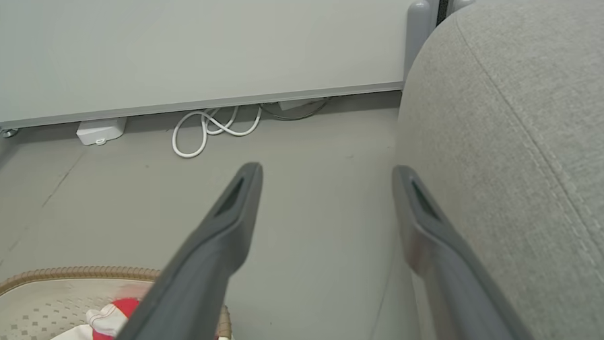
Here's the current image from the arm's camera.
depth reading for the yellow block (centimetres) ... yellow block not found
